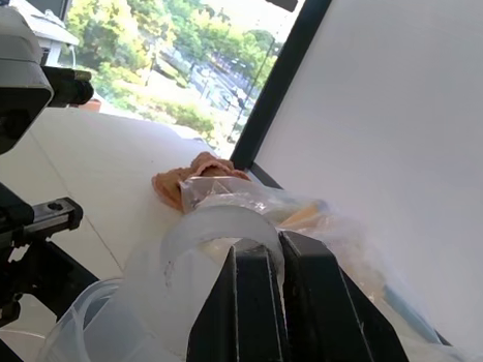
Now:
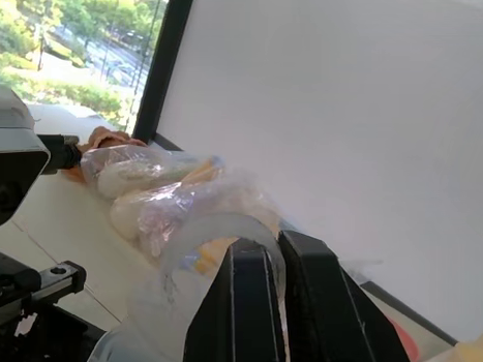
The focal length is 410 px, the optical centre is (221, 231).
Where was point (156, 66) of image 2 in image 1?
[264, 97]
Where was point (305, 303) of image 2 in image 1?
on the gripper
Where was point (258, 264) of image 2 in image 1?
on the gripper
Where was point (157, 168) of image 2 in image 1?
[260, 206]
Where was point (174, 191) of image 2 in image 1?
hidden
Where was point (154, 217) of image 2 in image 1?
hidden
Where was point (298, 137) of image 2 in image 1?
[415, 191]
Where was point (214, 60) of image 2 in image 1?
[329, 97]
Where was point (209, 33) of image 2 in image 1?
[328, 69]
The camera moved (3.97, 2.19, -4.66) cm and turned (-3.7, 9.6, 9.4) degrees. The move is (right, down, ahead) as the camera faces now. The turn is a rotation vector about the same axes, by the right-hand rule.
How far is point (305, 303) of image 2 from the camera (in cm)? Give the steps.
Same point in image 1: it moves with the camera, so can't triangulate
Depth by eye ~ 6.8 cm
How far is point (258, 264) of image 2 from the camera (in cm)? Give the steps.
Same point in image 1: it moves with the camera, so can't triangulate
Depth by eye ~ 7.7 cm
